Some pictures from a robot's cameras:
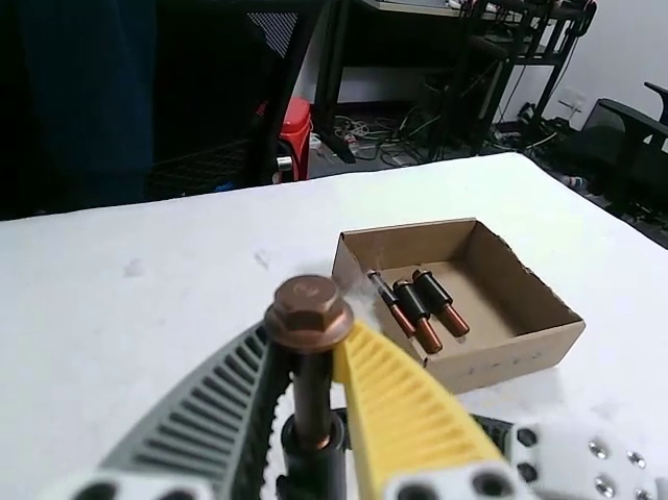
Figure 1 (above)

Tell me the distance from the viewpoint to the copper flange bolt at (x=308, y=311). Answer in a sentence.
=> The distance between the lens and the copper flange bolt at (x=308, y=311) is 9.6 cm.
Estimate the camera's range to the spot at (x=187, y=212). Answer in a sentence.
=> The z-distance from the camera to the spot at (x=187, y=212) is 42.4 cm.
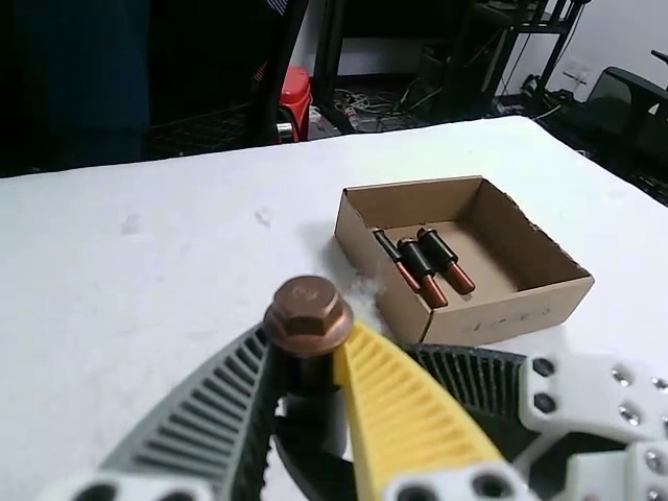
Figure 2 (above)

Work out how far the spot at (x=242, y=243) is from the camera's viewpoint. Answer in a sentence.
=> The spot at (x=242, y=243) sits 36.0 cm from the camera.
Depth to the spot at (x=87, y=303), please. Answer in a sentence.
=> In camera coordinates, the spot at (x=87, y=303) has a depth of 29.5 cm.
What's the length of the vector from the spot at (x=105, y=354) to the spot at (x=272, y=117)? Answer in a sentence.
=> The spot at (x=272, y=117) lies at a distance from the spot at (x=105, y=354) of about 47.1 cm.
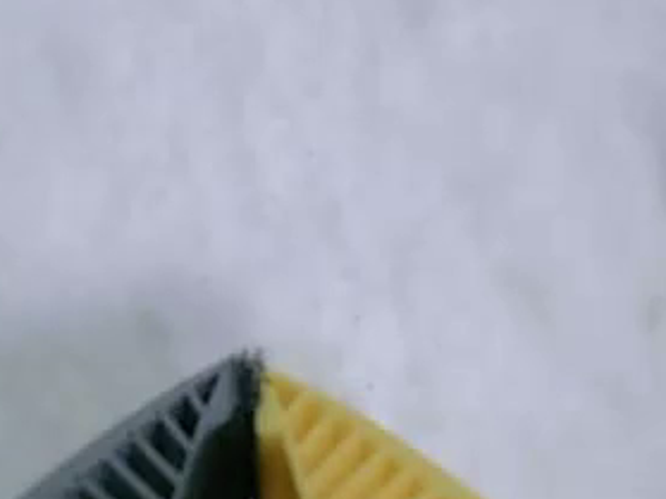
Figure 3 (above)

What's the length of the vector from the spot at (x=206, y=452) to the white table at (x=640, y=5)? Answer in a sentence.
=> Going straight from the spot at (x=206, y=452) to the white table at (x=640, y=5) covers 7.7 cm.
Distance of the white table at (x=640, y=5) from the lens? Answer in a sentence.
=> The white table at (x=640, y=5) is at a depth of 13.6 cm.
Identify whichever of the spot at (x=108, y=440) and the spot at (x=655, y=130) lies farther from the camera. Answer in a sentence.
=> Of the spot at (x=108, y=440) and the spot at (x=655, y=130), the more remote from the camera is the spot at (x=655, y=130).
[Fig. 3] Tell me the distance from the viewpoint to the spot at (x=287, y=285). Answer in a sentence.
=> The depth of the spot at (x=287, y=285) is 13.4 cm.
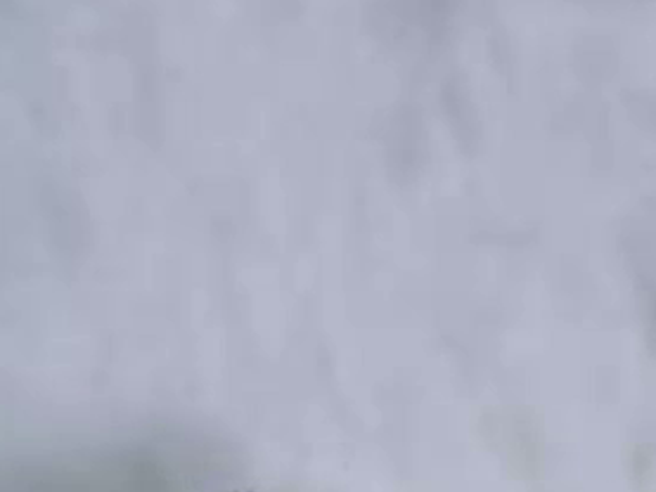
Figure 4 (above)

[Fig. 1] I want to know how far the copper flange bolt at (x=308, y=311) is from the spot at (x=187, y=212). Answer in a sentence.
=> The spot at (x=187, y=212) lies at a distance from the copper flange bolt at (x=308, y=311) of about 35.2 cm.
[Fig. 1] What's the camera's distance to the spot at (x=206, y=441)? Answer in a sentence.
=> The spot at (x=206, y=441) appears at a camera distance of 8.4 cm.
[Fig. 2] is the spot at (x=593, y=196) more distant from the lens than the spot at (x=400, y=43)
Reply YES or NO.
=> NO
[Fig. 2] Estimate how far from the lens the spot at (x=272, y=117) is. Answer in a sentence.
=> The spot at (x=272, y=117) is at a depth of 67.3 cm.
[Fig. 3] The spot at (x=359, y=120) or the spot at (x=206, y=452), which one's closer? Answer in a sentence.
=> Of the spot at (x=359, y=120) and the spot at (x=206, y=452), the one nearer the lens is the spot at (x=206, y=452).
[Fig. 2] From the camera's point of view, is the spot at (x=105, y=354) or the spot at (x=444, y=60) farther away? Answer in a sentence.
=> In terms of distance to the camera, between the spot at (x=444, y=60) and the spot at (x=105, y=354) the larger belongs to the spot at (x=444, y=60).
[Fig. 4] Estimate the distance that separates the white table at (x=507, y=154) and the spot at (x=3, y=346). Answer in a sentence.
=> The distance from the white table at (x=507, y=154) to the spot at (x=3, y=346) is 6.8 cm.
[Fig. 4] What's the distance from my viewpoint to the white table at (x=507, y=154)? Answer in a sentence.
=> The camera is separated from the white table at (x=507, y=154) by 13.9 cm.
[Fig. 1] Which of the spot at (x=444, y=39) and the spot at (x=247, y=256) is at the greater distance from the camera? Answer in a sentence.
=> Given the spot at (x=444, y=39) and the spot at (x=247, y=256), the farther one from the lens is the spot at (x=444, y=39).
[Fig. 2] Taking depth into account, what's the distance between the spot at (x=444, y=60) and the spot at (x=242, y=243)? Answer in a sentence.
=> Between the spot at (x=444, y=60) and the spot at (x=242, y=243), the distance is 207.2 cm.
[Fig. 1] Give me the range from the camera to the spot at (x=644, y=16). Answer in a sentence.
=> The spot at (x=644, y=16) sits 202.1 cm from the camera.
